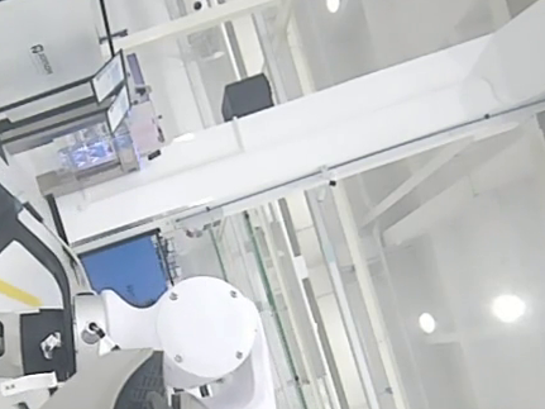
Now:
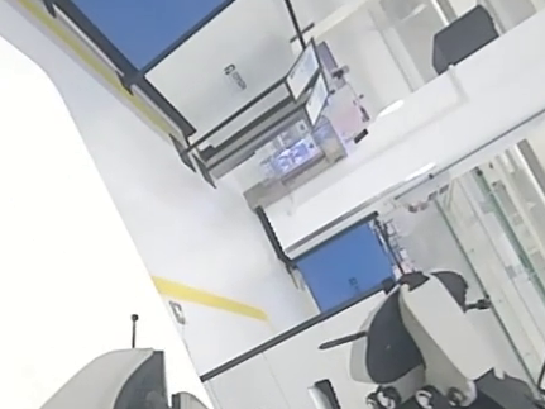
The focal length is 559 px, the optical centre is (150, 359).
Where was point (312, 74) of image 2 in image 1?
[118, 83]
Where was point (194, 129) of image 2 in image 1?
out of view
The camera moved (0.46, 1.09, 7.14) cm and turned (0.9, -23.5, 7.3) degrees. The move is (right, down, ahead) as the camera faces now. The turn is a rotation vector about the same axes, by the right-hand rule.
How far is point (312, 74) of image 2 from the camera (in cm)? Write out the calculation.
In image 1: (118, 83)
Lens distortion: small
Corrected for the turn = (118, 83) rotated by (-0.9, 23.5, -7.3) degrees = (317, 72)
Disparity in x = 317 − 312 = 5 px, too small to triangulate
Estimated depth ≈ 321.2 cm
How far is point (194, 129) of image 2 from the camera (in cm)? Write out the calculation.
In image 1: out of view, so can't triangulate
Estimated depth ≈ 375.9 cm
